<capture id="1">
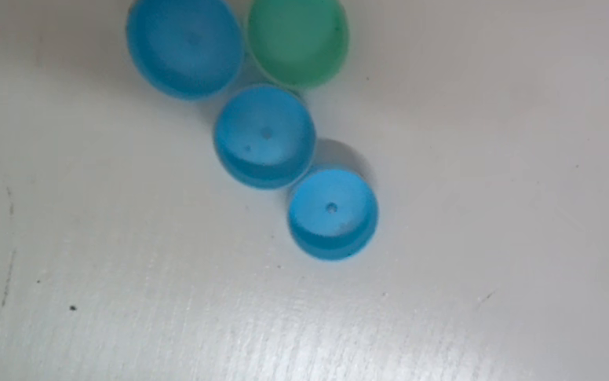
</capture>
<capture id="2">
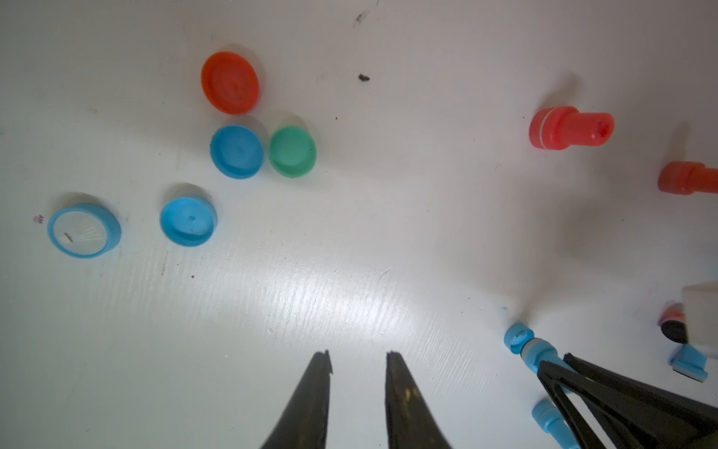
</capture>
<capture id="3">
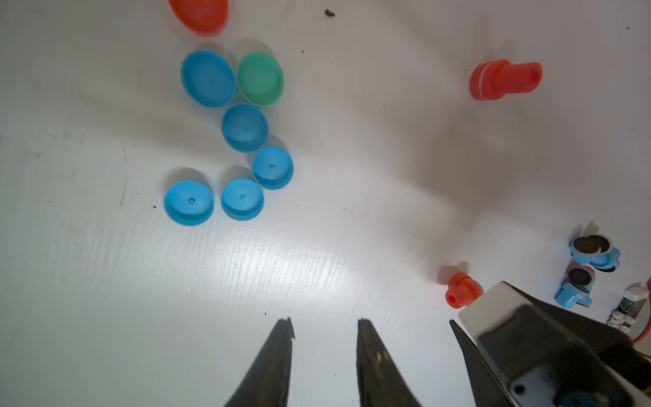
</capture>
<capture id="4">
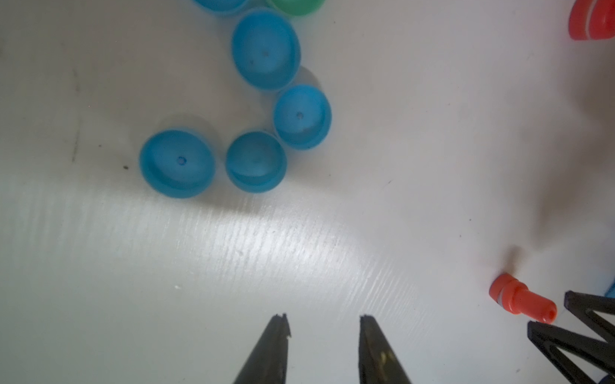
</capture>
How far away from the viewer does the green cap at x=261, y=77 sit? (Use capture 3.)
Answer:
12.9 cm
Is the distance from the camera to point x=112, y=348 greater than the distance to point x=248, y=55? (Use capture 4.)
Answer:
Yes
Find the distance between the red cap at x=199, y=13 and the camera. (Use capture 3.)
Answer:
11.3 cm
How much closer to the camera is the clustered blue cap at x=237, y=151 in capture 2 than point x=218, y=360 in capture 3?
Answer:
4.2 cm
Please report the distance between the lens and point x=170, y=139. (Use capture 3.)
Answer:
12.7 cm
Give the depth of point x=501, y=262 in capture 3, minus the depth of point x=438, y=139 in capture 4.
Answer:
13.0 cm
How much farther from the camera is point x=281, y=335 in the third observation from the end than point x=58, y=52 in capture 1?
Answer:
3.0 cm
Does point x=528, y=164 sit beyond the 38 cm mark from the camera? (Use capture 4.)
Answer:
No
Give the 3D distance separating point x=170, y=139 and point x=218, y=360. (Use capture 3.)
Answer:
15.7 cm
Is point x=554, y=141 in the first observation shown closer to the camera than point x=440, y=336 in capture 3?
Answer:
Yes
